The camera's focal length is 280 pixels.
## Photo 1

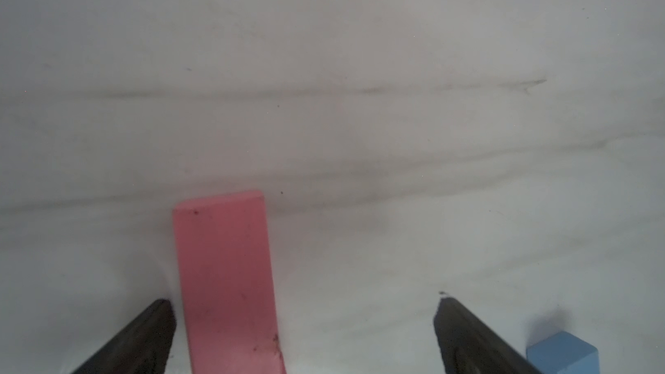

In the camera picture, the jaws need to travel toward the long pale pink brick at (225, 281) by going up.
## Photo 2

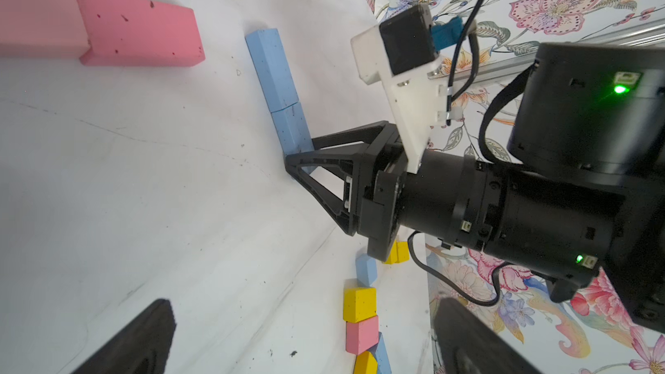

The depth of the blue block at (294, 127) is 23.8 centimeters.
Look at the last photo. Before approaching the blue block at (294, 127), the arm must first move 1.0 centimeters to the left and 0.4 centimeters up.
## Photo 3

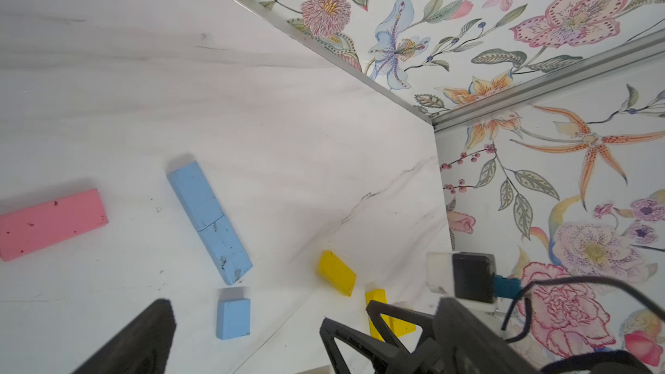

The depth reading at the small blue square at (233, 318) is 26.6 centimeters.
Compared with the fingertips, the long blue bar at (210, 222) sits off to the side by 9.5 centimeters to the left.
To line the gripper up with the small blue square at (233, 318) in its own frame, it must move 16.0 centimeters down.
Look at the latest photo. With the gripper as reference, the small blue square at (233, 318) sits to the left.
